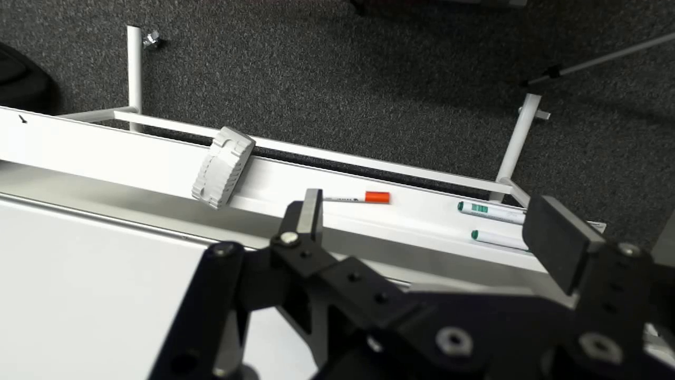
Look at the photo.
1. Please report the distance between the lens and the red-capped marker near (377, 198). Use mm. A rough figure will do.
634
2. I'd like the distance from the camera to the spot at pixel (7, 70). Use mm. A rough figure will do.
1277
3. In this picture, how far from the camera is the white tray near (132, 161) in mm? A rough figure will do.
699
